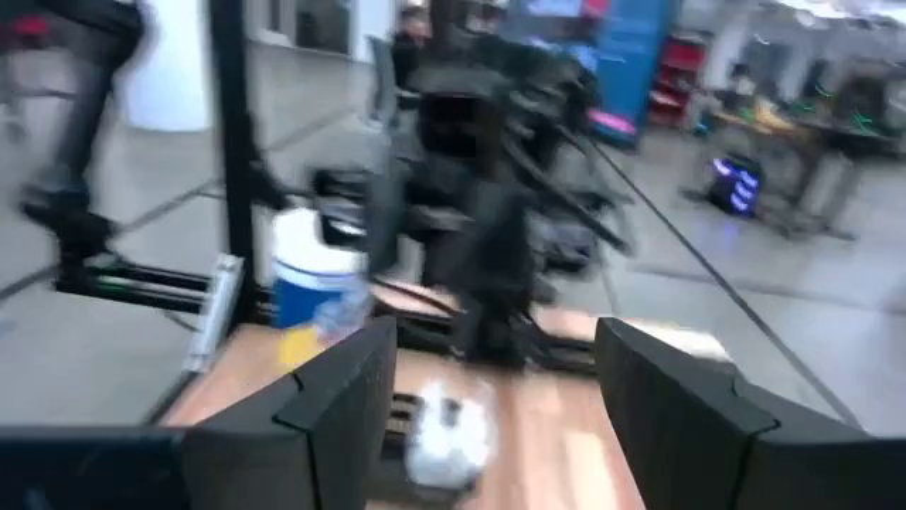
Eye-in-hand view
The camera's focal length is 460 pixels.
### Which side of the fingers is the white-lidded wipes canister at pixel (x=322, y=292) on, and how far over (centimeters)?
left 14.5 centimeters

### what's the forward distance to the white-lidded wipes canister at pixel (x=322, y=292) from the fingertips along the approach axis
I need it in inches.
about 13.0 inches

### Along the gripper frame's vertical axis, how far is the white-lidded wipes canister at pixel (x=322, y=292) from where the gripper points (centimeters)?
down 14.4 centimeters

